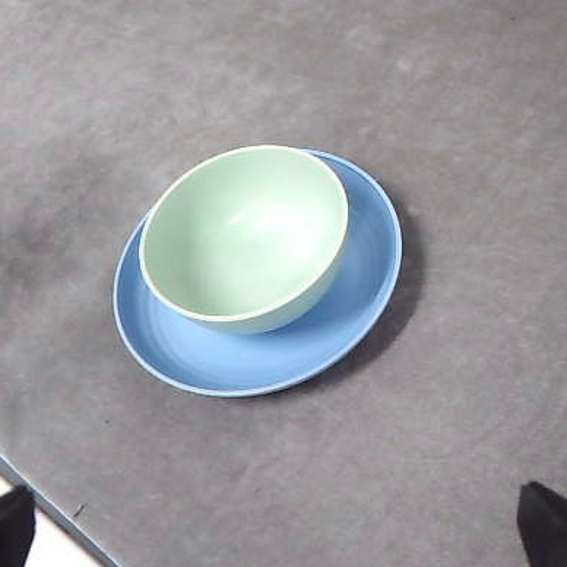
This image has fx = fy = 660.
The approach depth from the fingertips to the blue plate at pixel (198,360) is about 298 mm.
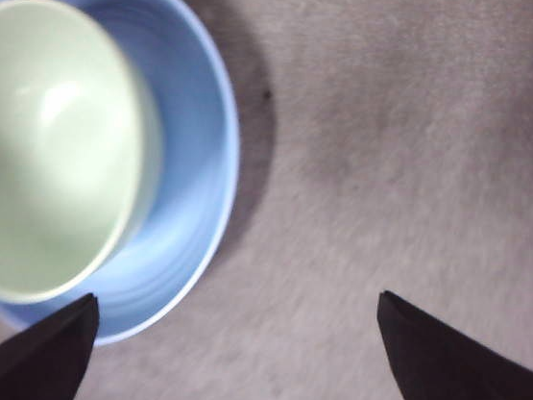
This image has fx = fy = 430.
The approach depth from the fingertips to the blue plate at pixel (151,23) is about 138 mm.
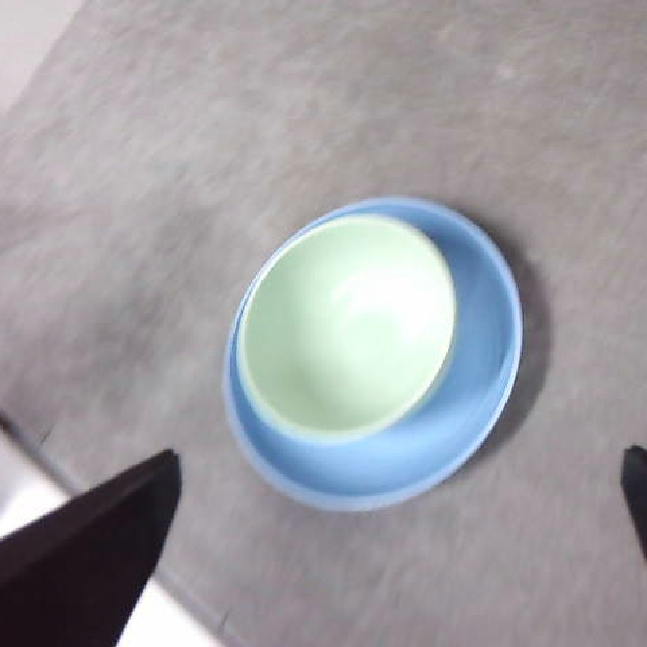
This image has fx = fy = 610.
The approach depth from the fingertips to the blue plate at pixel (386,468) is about 197 mm.
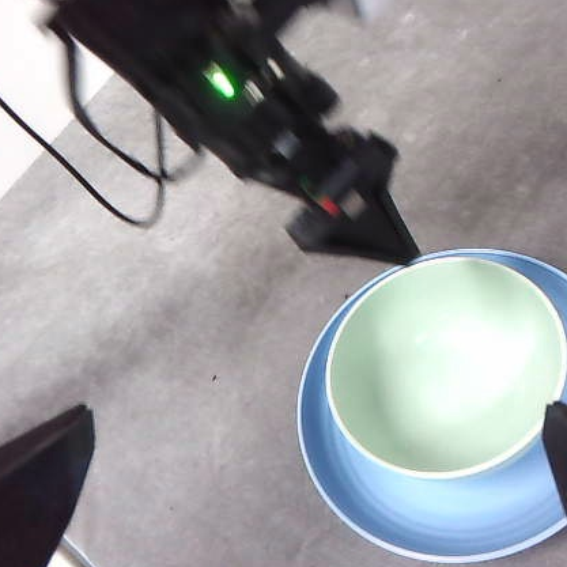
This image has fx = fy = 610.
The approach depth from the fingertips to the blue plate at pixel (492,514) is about 162 mm.
